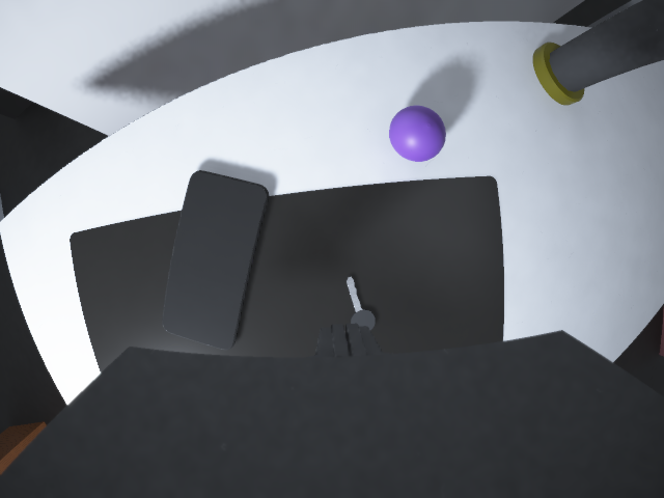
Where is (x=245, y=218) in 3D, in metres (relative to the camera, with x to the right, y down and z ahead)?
(-0.076, -0.027, 0.259)

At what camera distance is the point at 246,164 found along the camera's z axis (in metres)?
0.263

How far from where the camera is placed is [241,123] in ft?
0.851

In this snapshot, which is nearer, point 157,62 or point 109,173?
point 109,173

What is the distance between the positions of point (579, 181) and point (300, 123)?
36.1 cm

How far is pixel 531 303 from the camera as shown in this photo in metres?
0.307

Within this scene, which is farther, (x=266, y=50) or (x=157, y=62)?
(x=266, y=50)

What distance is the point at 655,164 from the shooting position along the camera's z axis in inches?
12.92

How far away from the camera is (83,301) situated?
254 millimetres

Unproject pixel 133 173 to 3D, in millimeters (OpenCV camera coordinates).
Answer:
(-197, -74, 251)

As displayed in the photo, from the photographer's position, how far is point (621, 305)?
0.334 metres

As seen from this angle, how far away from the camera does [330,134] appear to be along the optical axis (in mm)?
269

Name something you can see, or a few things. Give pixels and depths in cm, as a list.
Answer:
- key [360,312]: 28.2 cm
- ball [417,133]: 22.8 cm

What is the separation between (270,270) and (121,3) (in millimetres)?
463

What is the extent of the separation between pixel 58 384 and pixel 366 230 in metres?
0.434

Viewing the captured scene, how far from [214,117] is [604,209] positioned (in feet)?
1.680

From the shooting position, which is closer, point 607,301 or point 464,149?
point 464,149

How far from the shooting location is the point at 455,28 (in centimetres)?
27.2
